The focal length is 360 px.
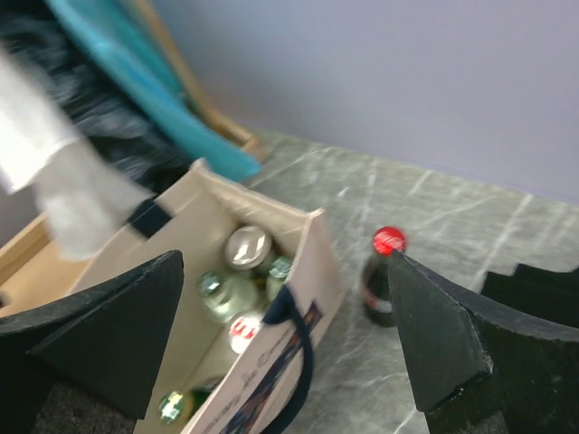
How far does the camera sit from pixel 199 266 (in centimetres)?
43.1

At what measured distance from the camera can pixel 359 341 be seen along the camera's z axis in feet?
1.61

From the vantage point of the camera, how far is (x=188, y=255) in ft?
1.34

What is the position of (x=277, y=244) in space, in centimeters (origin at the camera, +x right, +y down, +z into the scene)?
(-2.4, 3.6, 43.8)

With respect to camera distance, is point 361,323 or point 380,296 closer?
point 380,296

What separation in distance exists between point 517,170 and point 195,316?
50.1 centimetres

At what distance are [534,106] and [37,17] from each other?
50.3 centimetres

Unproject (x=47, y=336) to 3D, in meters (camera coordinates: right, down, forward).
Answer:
(-0.050, 0.025, 0.071)

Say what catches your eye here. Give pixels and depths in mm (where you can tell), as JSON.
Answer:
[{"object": "canvas bag", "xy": [318, 271], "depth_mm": 357}, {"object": "beverage", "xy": [384, 276]}]

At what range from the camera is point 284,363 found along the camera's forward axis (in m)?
0.33

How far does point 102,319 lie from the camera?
0.09 metres

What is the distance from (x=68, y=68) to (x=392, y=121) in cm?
42.4

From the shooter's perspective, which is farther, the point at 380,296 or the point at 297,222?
the point at 380,296

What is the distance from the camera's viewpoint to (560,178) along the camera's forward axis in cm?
49.2

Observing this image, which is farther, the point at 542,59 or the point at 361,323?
the point at 361,323

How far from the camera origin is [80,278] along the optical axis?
32.5cm

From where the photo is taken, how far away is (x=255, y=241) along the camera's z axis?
0.42 metres

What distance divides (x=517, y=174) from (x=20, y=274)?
2.866 ft
